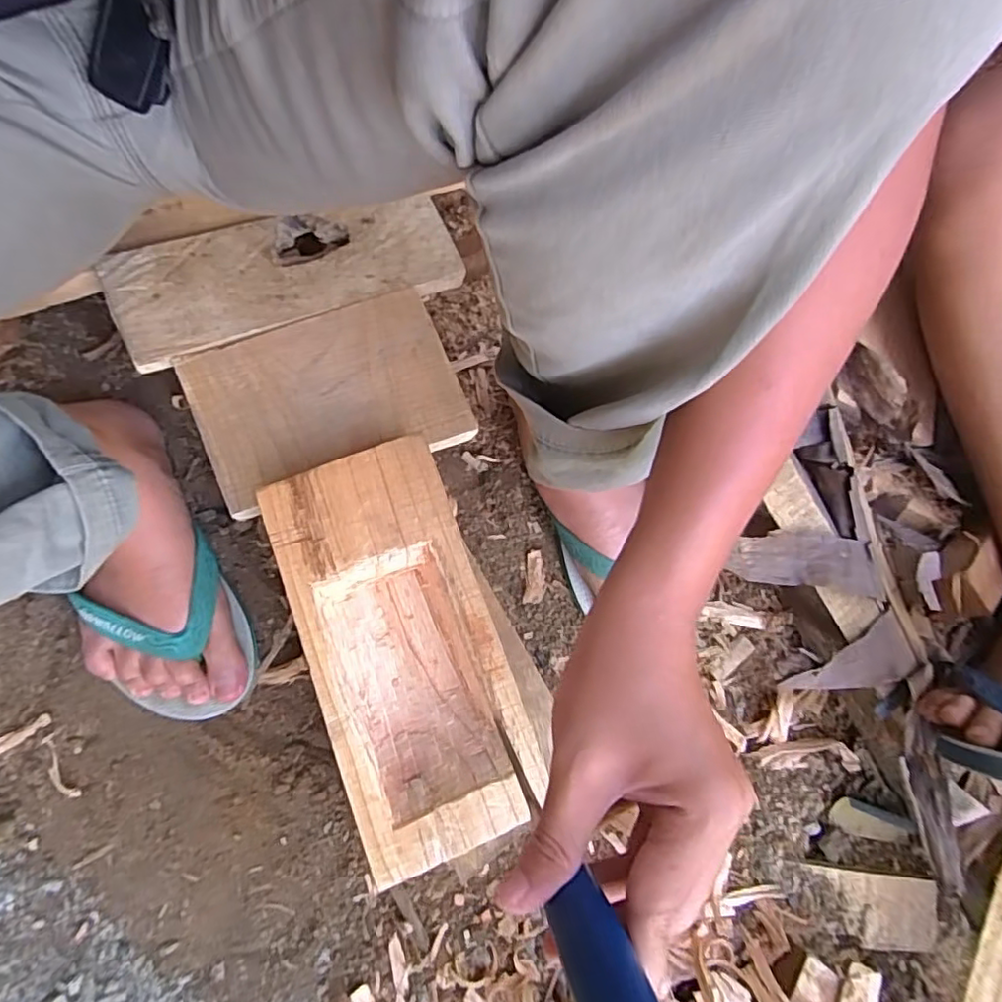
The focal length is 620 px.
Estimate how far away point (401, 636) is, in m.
0.381
